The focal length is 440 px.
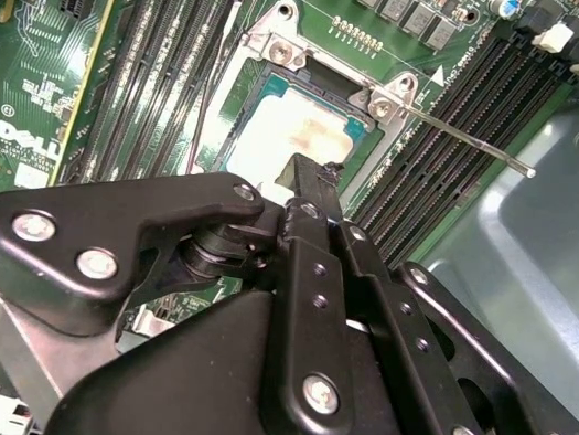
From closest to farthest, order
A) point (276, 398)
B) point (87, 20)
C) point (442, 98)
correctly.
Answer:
point (276, 398), point (87, 20), point (442, 98)

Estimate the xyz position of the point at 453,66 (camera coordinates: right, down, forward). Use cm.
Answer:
(6.5, -6.0, 17.2)

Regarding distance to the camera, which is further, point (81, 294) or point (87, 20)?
point (87, 20)

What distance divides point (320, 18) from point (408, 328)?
121 millimetres

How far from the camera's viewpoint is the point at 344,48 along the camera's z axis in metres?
0.17

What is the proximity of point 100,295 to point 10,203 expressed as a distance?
2.2 cm

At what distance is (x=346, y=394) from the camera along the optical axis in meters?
0.07

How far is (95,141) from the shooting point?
7.08 inches

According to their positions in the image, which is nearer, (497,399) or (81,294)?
(81,294)

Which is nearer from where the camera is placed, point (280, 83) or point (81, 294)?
point (81, 294)

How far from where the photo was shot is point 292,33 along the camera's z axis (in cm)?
16.1

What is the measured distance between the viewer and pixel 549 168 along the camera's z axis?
184 millimetres

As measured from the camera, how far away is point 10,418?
23.9cm

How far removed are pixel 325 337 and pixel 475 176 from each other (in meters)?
0.15

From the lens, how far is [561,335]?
0.15 meters

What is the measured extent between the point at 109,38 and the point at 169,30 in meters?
0.03

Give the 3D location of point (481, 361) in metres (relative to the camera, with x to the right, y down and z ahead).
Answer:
(0.043, 0.033, 0.100)

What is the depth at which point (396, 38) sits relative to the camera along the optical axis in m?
0.17

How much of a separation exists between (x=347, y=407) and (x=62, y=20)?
6.53 inches

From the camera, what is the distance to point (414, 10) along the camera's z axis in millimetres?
155

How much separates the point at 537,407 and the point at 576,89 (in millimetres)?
145

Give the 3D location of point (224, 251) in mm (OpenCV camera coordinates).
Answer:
(-16, 8, 108)

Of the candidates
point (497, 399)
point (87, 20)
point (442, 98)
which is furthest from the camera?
point (442, 98)
